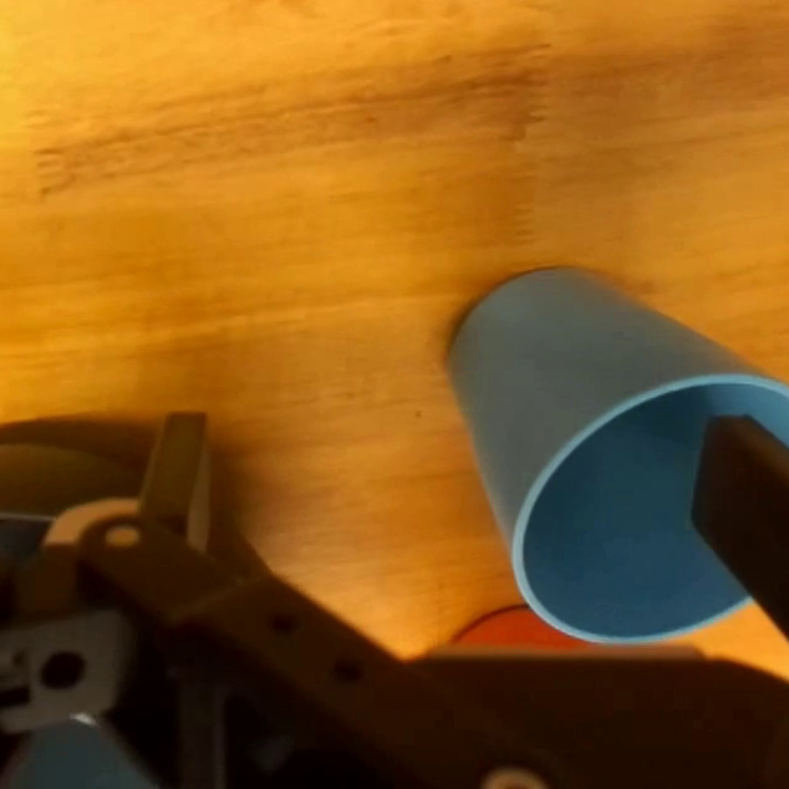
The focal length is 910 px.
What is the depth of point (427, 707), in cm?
7.7
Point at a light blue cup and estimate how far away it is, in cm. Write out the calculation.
Location: (592, 386)
Edge pixels: (530, 605), (689, 330)
Size in the image = √((689 - 530)² + (605 - 330)²) = 318 px
True size ≈ 7.4 cm
Depth = focal length × true size / size in the image = 910 × 7.4 / 318 = 21.2 cm
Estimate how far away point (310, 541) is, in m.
0.305
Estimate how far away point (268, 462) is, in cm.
28.7
